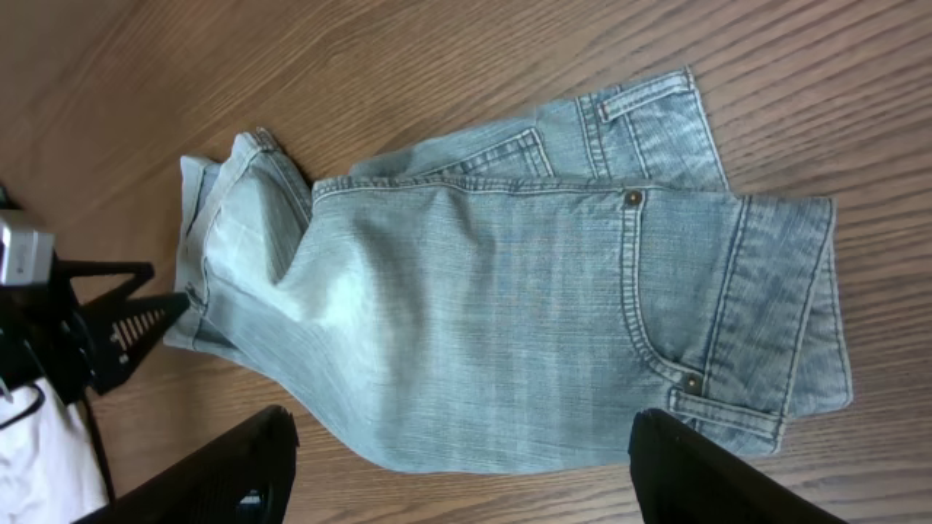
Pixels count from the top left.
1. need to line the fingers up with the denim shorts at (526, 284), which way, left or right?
Right.
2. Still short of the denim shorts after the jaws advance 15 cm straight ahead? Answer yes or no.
Yes.
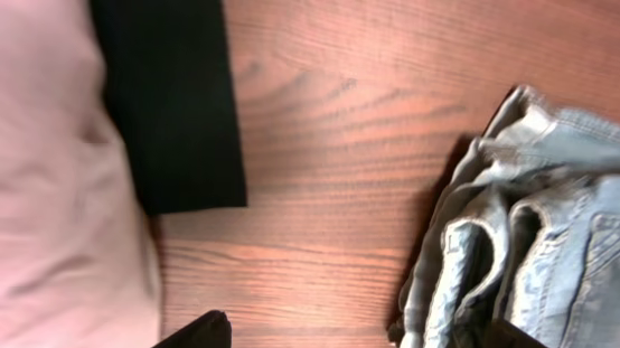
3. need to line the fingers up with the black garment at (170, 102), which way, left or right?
Left.
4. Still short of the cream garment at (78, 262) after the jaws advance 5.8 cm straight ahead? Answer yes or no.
Yes.
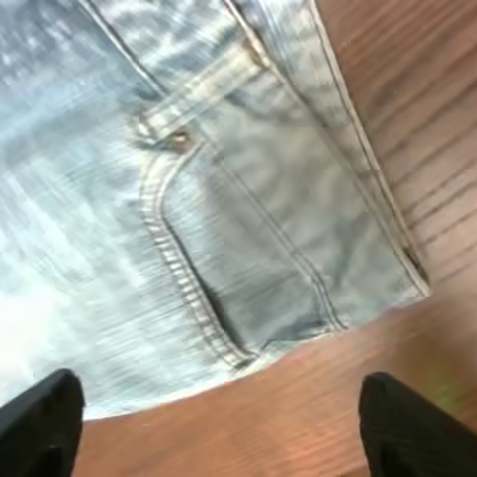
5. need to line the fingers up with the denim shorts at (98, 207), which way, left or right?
Left.
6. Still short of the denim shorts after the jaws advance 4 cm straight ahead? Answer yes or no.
Yes.
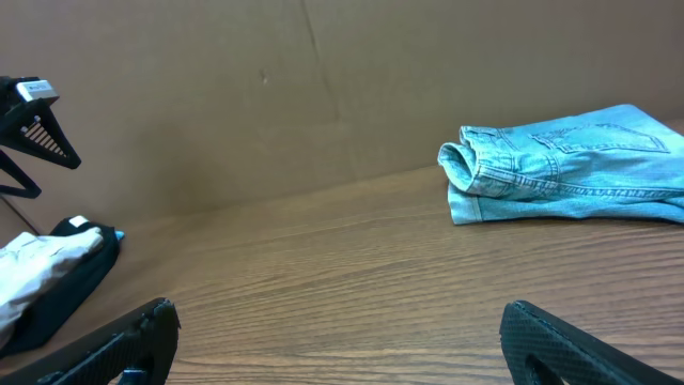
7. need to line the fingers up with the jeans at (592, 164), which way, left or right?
Right.
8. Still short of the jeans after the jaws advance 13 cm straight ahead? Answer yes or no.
Yes.
